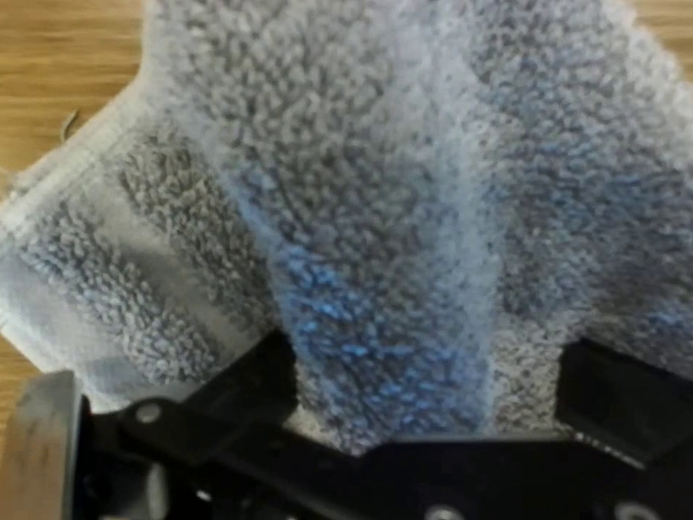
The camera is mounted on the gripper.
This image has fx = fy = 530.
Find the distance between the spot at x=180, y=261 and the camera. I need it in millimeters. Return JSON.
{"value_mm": 119}
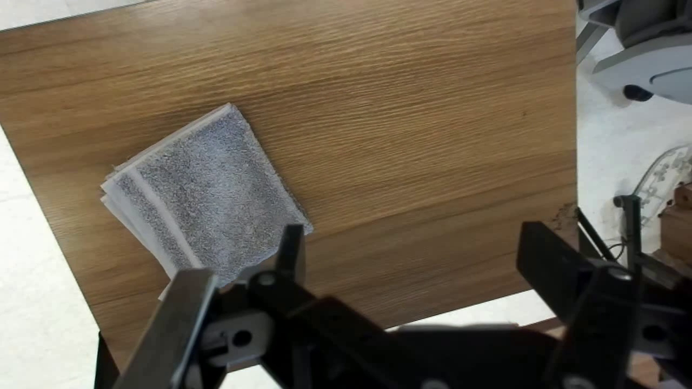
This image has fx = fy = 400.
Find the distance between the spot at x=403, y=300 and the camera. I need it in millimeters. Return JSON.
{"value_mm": 522}
